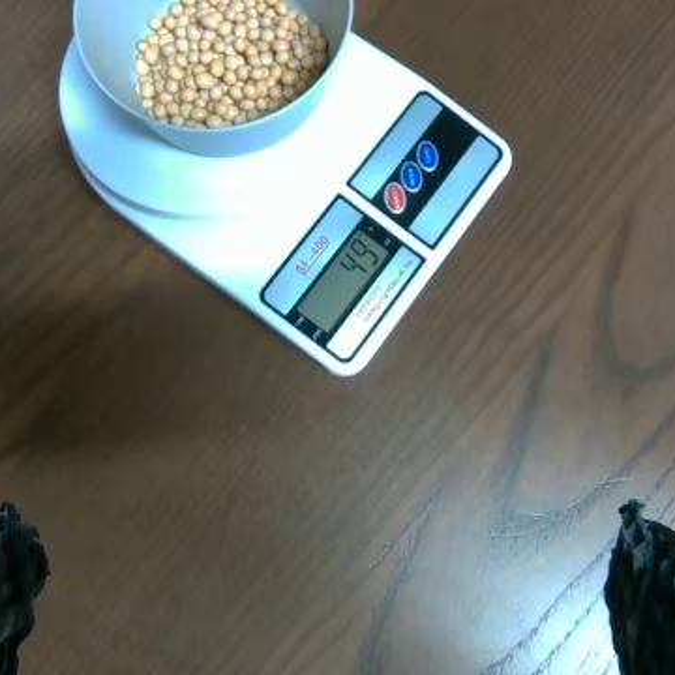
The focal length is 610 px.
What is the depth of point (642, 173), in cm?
33.3
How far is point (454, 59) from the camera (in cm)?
34.7
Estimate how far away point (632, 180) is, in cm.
33.2
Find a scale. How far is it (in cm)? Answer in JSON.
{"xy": [317, 224], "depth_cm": 30.4}
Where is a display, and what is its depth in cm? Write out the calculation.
Position in the image: (359, 261)
Endpoints: (311, 322), (374, 242)
Size in pixels = √((374 − 311)² + (322 − 242)²) = 102 px
Real size ≈ 5.1 cm
Distance from the camera = focal length × real size / size in pixels = 610 × 5.1 / 102 = 30.5 cm
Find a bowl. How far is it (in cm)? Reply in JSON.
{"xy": [214, 143], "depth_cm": 26.6}
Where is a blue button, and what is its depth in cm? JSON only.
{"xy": [409, 175], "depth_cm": 31.2}
